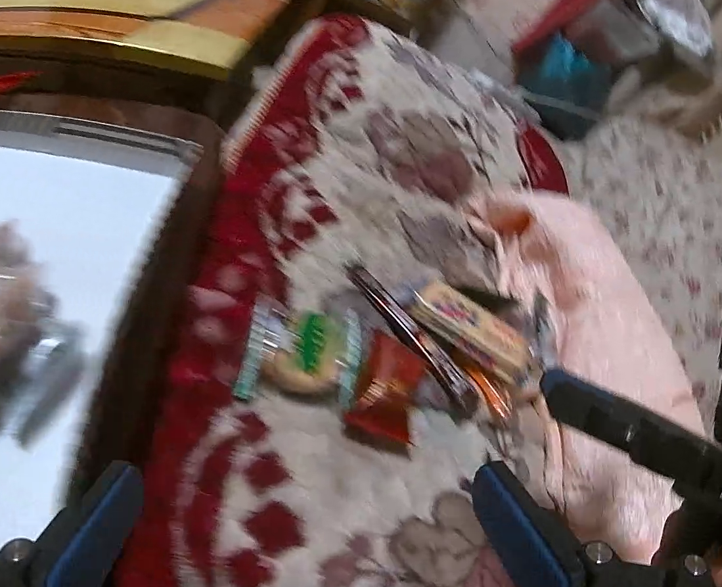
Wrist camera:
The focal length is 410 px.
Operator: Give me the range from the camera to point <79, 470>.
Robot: about 5.0 inches
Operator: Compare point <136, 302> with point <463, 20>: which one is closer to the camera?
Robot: point <136, 302>
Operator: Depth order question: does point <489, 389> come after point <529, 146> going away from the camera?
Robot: no
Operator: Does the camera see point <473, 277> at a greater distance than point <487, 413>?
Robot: yes
